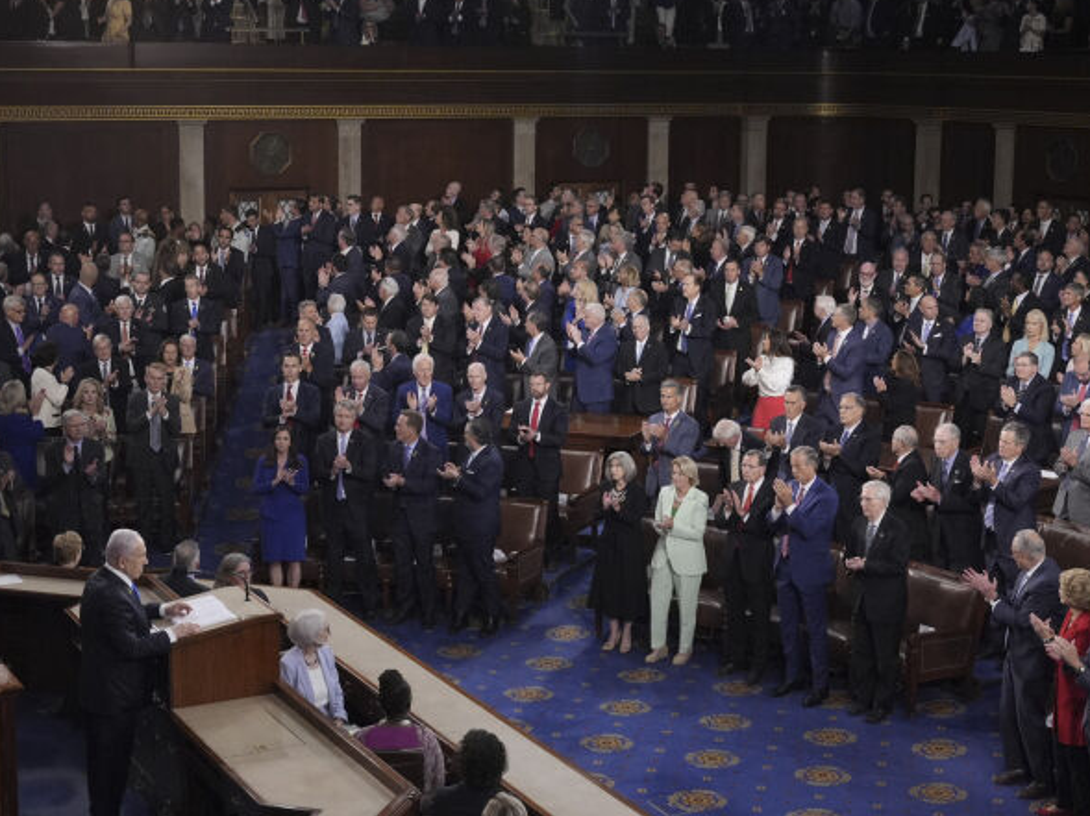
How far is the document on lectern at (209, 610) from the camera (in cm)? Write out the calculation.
Edge pixels: (181, 603), (235, 614)
True span ≈ 29.1 cm
Span in pixels = √((235 - 181)² + (614 - 603)²) = 55 px
Focal length ≈ 1740 px
Distance from the camera = focal length × true span / span in pixels = 1740 × 29.1 / 55 = 920.6 cm
